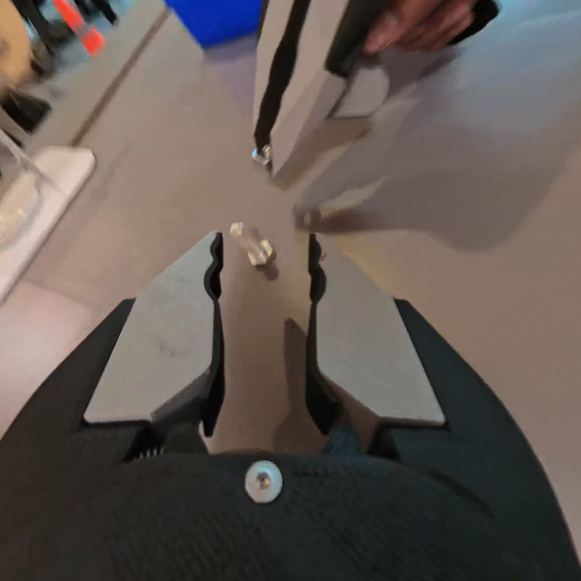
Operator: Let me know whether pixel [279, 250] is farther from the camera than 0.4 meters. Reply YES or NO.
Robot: NO.
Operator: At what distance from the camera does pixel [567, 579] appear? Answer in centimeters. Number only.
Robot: 5.1
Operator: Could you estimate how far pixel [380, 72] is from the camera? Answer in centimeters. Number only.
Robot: 15.6
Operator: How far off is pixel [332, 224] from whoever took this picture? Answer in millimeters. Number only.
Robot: 202
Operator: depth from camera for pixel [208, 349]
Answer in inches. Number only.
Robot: 3.0
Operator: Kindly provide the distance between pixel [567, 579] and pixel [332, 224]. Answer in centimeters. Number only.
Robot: 17.4
